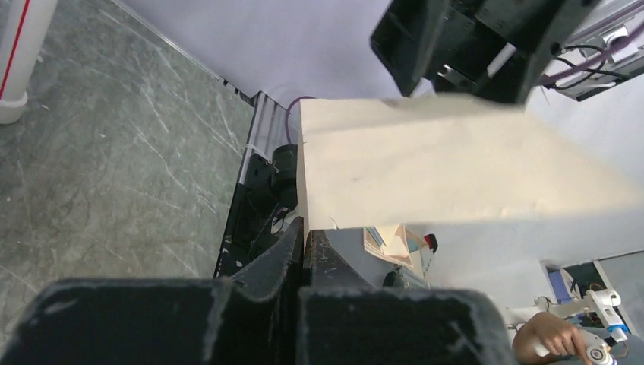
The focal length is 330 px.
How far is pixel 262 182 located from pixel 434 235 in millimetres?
1300

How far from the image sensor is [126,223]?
0.421m

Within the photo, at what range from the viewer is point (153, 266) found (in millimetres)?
424

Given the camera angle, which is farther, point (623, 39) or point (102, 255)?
point (623, 39)

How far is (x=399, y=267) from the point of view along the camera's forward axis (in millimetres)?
896

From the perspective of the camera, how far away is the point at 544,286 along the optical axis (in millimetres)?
2069

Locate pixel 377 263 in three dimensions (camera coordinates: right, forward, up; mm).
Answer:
(142, 832, -200)

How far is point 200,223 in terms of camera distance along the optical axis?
503 mm

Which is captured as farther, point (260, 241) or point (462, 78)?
point (260, 241)

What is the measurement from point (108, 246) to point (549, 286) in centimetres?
246.4

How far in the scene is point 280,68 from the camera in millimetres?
714

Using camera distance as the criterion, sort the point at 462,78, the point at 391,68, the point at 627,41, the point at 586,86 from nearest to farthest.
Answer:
the point at 391,68
the point at 462,78
the point at 586,86
the point at 627,41

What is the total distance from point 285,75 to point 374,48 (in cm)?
52.7

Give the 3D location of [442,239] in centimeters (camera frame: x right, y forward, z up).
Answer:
(65.4, 176.5, -29.8)

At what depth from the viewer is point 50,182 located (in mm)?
376

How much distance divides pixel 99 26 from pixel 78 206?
1.018 ft

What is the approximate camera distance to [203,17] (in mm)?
629

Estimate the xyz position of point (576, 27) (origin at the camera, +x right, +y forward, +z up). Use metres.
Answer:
(0.168, 0.214, 0.103)

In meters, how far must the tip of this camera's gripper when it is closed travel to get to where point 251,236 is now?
0.435

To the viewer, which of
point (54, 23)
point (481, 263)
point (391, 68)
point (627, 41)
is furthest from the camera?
point (481, 263)

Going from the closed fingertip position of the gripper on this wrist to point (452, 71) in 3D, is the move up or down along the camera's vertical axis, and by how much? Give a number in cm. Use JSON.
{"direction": "up", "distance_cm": 10.6}

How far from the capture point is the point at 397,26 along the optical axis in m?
0.227

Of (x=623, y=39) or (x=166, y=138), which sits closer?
(x=166, y=138)

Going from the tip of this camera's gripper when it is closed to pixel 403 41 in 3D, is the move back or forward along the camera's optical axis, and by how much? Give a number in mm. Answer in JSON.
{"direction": "forward", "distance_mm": 68}

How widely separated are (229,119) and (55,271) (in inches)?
15.41

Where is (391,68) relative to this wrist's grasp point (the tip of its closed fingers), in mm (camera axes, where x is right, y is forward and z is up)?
(52, 65, 94)

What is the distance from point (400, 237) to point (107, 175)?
0.759 m
